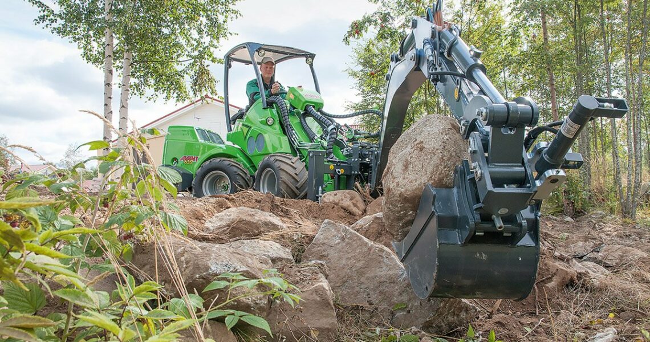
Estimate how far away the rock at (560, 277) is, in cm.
330.7
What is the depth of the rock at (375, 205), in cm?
492.6
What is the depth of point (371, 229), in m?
3.615
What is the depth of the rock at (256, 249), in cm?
270.3
